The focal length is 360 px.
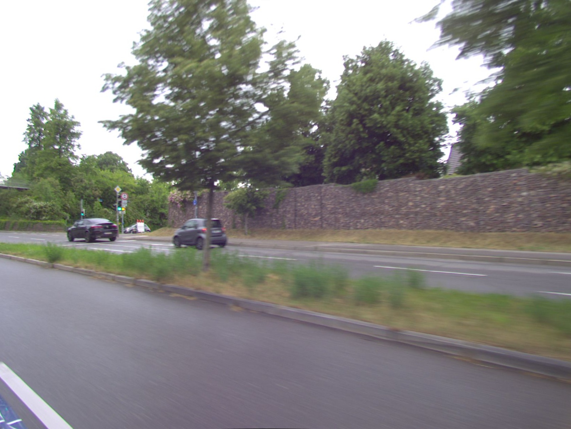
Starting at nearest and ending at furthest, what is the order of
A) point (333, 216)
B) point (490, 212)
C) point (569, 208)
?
point (569, 208) → point (490, 212) → point (333, 216)

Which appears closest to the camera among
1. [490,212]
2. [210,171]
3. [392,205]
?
[210,171]

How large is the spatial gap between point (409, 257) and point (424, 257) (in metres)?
0.54

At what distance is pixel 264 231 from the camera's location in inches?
1012

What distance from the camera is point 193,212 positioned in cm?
3083

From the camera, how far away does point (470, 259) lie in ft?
41.2

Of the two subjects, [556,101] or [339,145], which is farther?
[339,145]

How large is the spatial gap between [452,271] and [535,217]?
904cm

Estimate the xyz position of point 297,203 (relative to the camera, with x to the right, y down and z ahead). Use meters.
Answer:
(0.83, -0.73, 24.48)

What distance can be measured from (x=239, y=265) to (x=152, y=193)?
49562 millimetres

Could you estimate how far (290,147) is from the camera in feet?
25.5

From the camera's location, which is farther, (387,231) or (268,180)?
(387,231)

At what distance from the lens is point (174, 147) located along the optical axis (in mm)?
7574

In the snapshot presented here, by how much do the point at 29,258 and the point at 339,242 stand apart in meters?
15.1

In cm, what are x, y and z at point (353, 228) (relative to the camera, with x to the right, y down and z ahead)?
(411, 84, 2196)

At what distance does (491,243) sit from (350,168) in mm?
9804

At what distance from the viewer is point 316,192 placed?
925 inches

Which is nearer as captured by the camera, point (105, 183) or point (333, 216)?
point (333, 216)

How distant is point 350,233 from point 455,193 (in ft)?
19.9

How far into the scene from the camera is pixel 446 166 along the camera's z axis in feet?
77.2

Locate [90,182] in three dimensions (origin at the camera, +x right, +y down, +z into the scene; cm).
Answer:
(-3051, -481, 5412)

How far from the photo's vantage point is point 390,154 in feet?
70.5

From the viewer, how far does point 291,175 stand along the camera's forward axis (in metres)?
8.04
